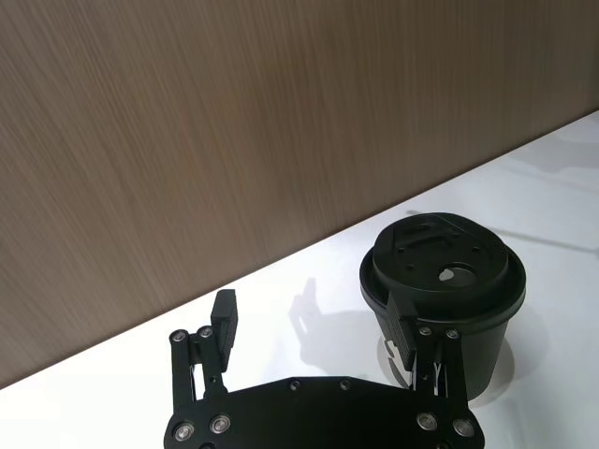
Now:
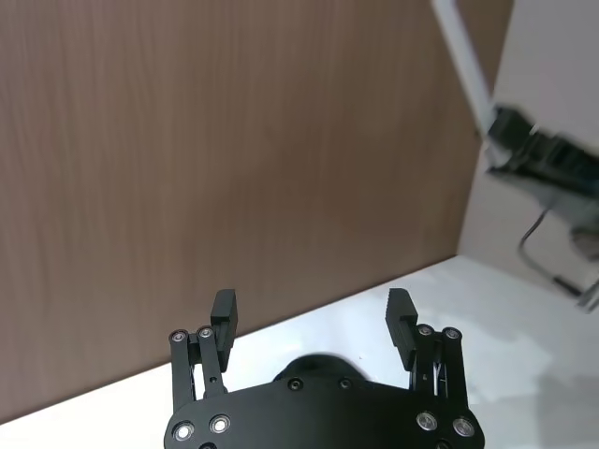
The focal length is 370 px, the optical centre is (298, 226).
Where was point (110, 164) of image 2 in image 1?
[146, 46]
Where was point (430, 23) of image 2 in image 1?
out of view
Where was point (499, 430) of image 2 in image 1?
out of view
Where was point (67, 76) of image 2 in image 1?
out of view
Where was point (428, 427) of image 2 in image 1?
on the gripper
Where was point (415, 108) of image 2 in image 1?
out of view
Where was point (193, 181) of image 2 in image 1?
[244, 51]
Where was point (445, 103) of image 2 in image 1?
out of view
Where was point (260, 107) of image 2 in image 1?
out of view
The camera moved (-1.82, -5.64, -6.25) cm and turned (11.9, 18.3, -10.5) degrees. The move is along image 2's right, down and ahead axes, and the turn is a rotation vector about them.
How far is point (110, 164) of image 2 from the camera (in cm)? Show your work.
Same point in image 1: (146, 46)
Lens distortion: small
Corrected for the turn = (146, 46) rotated by (-11.9, -18.3, 10.5) degrees = (40, 73)
Disparity in y = 73 - 164 = -91 px
Pixels from centre = 73 - 226 = -153 px
Depth = (focal length × move down - pixels from centre × move ahead) / disparity = (370 × (-5.64) - (-153) × (-6.25)) / (-91) = (-2086.8 - 956.25) / (-91) = -3043.05 / (-91) = 33.4 cm
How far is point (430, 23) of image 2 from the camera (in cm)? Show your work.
Same point in image 1: out of view, so can't triangulate
Depth ≈ 54.4 cm
